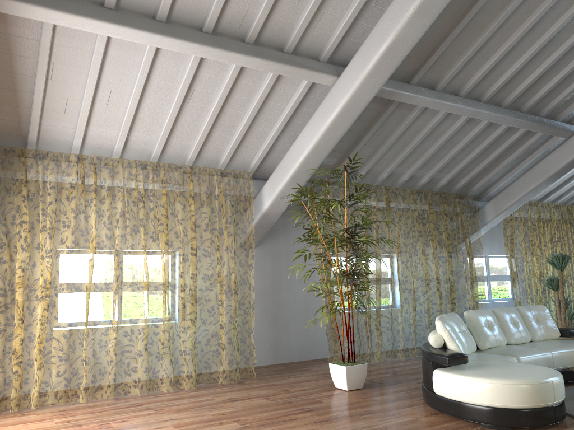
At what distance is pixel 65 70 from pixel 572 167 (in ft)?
23.3

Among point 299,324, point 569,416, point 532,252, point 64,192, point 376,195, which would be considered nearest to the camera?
point 569,416

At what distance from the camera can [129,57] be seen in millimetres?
4608

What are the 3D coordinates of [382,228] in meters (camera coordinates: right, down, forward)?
(2.29, 0.33, 11.90)

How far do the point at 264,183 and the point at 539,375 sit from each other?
396cm

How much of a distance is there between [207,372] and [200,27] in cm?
839

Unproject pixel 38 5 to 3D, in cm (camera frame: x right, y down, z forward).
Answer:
(-186, -157, 372)

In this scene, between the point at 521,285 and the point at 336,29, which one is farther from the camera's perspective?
the point at 521,285

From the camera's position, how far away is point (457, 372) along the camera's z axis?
410 cm

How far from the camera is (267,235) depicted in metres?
7.36

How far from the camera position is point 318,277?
772cm

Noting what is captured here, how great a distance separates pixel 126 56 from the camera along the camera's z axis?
460 centimetres

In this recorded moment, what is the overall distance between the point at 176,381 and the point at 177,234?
3.29 m

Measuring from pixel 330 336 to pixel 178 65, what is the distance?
7.01 metres

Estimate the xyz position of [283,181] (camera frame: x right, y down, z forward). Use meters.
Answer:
(-0.04, -0.41, 5.98)

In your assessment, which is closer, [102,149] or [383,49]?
[383,49]

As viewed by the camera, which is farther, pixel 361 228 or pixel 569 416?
pixel 361 228

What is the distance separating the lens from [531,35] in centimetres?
575

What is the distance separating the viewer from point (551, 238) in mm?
15789

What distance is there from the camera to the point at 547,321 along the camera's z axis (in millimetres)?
5984

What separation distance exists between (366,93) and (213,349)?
7.86 meters

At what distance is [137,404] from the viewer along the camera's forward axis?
16.0 ft

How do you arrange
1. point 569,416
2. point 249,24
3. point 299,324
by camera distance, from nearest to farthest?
point 569,416 < point 249,24 < point 299,324
